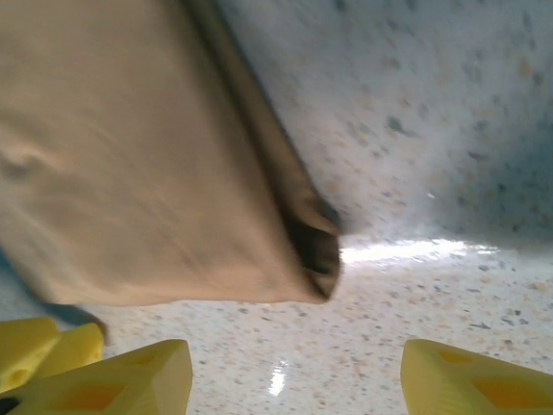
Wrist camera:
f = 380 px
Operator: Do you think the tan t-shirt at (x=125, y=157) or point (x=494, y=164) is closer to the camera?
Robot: Point (x=494, y=164)
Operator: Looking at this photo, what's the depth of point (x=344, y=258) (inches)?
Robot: 4.9 in
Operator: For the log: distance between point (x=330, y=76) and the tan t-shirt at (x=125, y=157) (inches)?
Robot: 3.0 in
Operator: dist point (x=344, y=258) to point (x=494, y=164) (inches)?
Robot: 2.1 in
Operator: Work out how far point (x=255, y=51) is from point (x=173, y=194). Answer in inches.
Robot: 2.0 in
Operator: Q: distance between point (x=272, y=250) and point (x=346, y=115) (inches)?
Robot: 1.7 in
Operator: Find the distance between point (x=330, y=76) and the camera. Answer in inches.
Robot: 3.8 in
